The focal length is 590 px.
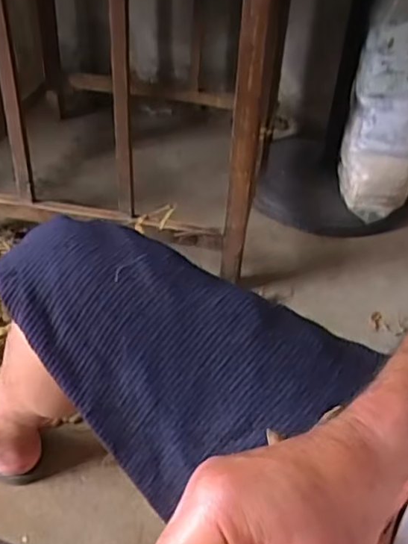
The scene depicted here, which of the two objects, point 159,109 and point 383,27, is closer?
point 383,27

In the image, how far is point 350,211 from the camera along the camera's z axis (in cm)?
132.1

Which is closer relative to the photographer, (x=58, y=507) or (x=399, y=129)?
(x=58, y=507)

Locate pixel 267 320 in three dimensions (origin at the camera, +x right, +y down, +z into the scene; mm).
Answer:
(49, 37, 463)

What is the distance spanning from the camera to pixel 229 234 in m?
1.04

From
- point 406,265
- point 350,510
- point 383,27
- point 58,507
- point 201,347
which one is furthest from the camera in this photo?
point 406,265

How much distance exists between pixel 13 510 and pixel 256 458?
61.9 cm

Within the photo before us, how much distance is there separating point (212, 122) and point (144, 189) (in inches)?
16.15

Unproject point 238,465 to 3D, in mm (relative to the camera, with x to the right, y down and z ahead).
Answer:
(15, 85, 267)

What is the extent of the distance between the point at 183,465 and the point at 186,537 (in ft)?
0.70

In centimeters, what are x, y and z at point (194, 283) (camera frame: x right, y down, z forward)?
(-0.7, 0.9, 46.8)

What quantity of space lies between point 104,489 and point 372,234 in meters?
0.81

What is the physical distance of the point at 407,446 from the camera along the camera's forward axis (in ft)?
0.92

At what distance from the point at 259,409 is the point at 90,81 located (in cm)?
131.4

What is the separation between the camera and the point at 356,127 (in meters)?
1.25

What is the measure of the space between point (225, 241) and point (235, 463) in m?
0.79

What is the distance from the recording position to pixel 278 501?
253 millimetres

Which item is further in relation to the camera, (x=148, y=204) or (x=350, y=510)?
(x=148, y=204)

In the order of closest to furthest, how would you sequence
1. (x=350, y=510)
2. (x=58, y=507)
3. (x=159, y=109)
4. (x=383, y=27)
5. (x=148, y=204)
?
(x=350, y=510) → (x=58, y=507) → (x=383, y=27) → (x=148, y=204) → (x=159, y=109)

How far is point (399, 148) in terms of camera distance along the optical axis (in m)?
1.21

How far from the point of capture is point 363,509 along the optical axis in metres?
0.26

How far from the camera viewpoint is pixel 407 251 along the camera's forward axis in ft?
4.27

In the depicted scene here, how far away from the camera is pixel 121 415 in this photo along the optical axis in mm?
471
